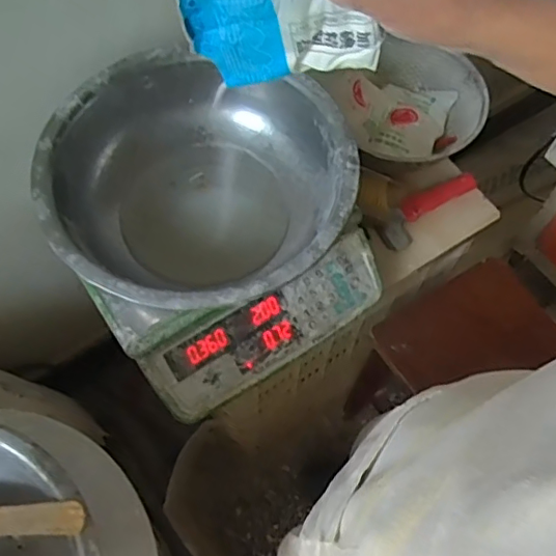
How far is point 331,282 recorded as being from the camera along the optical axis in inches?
28.49

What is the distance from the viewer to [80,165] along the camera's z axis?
653mm

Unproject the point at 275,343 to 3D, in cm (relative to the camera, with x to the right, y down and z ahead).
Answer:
(-0.3, 8.1, 70.6)

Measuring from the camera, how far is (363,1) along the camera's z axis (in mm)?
390

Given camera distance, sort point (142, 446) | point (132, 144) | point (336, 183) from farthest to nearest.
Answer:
point (142, 446) → point (132, 144) → point (336, 183)

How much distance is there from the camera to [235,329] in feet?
2.257

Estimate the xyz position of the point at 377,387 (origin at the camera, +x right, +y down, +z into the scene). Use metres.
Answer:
(0.180, 0.199, 1.045)

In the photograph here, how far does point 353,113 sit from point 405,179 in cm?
12.5

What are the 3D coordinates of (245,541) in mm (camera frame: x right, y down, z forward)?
(-66, 535, 1166)

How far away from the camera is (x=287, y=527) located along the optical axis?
47.91 inches

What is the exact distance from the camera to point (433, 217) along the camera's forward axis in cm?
83.7

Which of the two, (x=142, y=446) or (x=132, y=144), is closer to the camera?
(x=132, y=144)

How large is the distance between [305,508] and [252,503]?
12.6cm

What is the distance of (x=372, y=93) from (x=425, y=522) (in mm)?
718

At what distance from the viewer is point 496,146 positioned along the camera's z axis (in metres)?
1.441

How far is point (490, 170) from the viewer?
1507mm

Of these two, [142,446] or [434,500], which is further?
[142,446]

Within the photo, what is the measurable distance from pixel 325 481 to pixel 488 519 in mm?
1118

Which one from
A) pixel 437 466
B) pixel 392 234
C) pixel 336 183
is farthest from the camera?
pixel 392 234

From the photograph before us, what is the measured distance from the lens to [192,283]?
66.7 centimetres

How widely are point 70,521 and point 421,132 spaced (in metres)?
0.705

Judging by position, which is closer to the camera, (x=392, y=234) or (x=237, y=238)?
(x=237, y=238)

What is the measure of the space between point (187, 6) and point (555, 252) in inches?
44.96
